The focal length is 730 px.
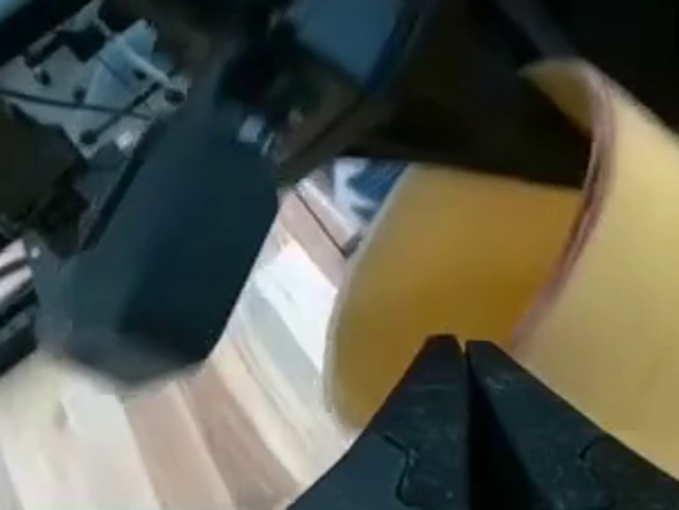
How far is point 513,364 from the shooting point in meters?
0.09

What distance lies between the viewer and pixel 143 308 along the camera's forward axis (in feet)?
0.33

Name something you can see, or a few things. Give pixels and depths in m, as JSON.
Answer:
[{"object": "mug", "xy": [612, 321], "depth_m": 0.119}]

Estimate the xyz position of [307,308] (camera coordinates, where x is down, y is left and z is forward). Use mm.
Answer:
(38, 22, 537)

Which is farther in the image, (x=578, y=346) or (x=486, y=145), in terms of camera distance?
(x=486, y=145)

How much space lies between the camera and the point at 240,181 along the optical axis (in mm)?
107

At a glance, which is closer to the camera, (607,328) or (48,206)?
(607,328)

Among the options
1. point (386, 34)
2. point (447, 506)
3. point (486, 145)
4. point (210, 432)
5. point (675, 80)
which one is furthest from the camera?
point (210, 432)

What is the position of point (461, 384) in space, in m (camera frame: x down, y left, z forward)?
(0.015, -0.015, 0.087)

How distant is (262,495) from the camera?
451 millimetres

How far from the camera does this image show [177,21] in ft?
0.45

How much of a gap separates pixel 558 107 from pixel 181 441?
41.3 cm

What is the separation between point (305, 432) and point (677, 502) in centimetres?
42.0

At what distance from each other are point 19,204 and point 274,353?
0.23 m

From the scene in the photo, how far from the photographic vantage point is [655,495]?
61 mm

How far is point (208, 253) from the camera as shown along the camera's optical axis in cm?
10.5

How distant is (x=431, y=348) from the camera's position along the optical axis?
0.10 m

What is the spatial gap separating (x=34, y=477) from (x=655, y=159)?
53.8cm
